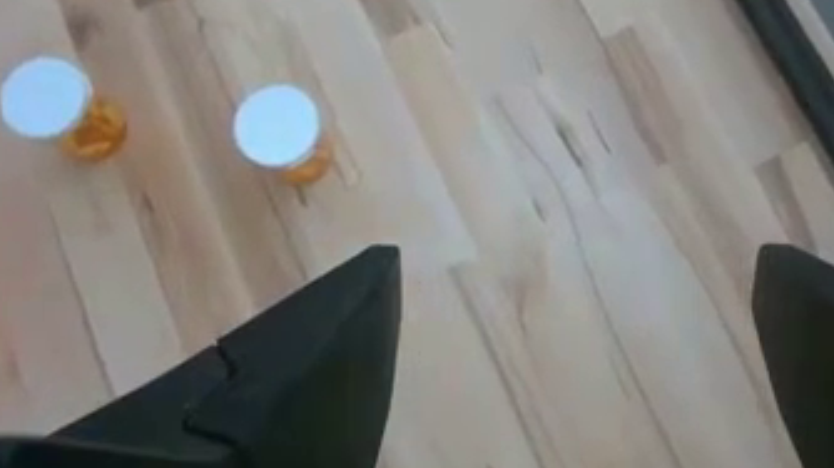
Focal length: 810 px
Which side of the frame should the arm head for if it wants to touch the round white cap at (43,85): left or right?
left

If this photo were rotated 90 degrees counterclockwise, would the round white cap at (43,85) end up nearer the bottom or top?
bottom

